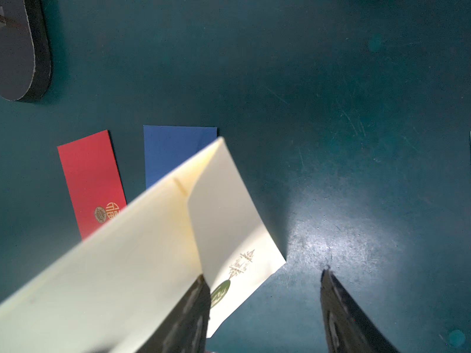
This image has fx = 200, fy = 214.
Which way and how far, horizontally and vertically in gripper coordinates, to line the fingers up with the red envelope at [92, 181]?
left: 26.5 cm, then down: 5.9 cm
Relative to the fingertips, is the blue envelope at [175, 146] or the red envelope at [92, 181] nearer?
the blue envelope
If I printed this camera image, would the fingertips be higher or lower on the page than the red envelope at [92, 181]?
lower
